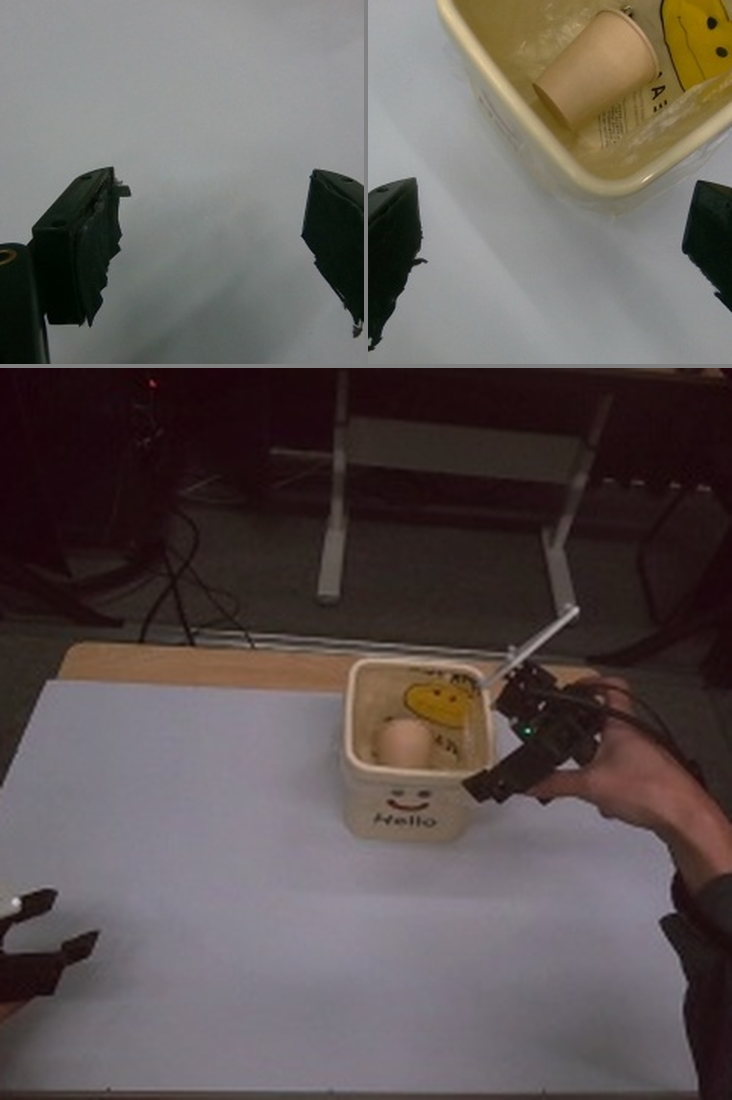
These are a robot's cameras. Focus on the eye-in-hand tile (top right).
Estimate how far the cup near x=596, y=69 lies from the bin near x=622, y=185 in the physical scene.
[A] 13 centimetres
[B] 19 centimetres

[A] 13 centimetres

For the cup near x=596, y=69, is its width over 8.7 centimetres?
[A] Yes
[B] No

[B] No

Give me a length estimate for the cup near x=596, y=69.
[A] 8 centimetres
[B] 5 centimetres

[A] 8 centimetres

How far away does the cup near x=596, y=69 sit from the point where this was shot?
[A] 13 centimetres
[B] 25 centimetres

[B] 25 centimetres

